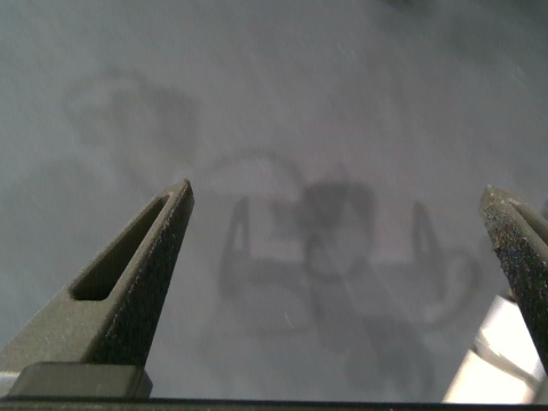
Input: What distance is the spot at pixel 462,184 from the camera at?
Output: Roughly 8.6 inches
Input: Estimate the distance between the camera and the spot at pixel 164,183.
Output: Roughly 8.9 inches
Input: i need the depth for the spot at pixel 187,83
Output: Roughly 8.8 inches
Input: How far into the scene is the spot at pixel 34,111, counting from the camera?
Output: Roughly 8.9 inches
